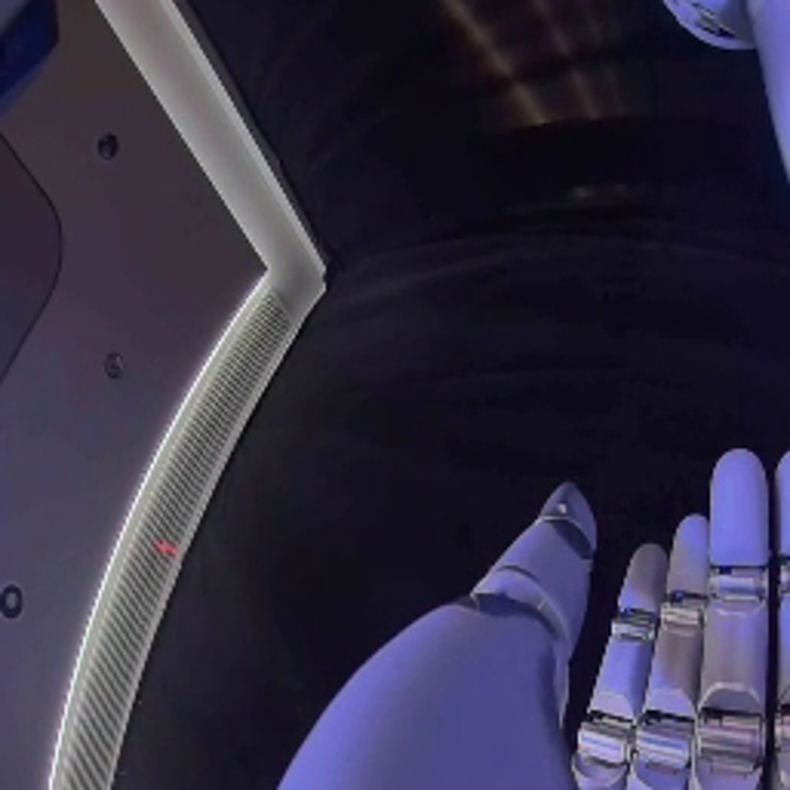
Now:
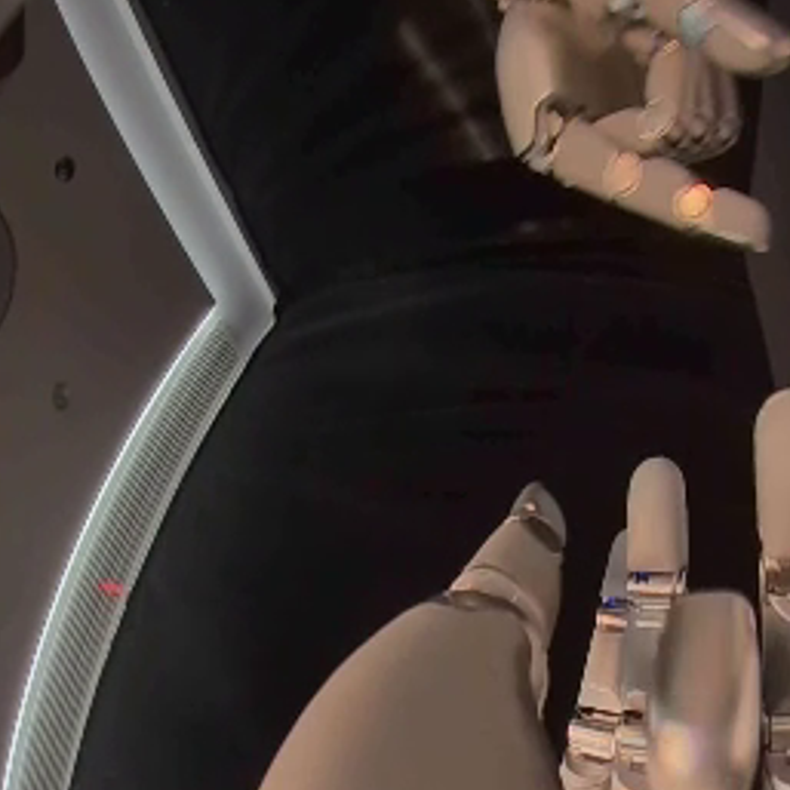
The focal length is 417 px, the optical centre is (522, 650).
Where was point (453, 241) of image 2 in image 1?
[506, 205]
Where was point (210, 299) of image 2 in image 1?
[262, 266]
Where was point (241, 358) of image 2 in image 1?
[293, 324]
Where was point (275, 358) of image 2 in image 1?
[326, 324]
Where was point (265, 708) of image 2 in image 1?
[317, 673]
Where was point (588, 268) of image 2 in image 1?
[646, 235]
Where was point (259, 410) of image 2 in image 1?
[311, 376]
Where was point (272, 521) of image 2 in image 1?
[325, 487]
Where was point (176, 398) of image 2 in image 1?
[227, 365]
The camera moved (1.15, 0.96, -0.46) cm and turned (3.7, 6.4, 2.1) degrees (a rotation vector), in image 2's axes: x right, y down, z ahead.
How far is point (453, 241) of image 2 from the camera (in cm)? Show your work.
In image 1: (506, 205)
Lens distortion: too large to triangulate
Depth by eye ≈ 104.0 cm
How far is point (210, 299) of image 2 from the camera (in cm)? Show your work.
In image 1: (262, 266)
Lens distortion: too large to triangulate
Depth by eye ≈ 103.3 cm
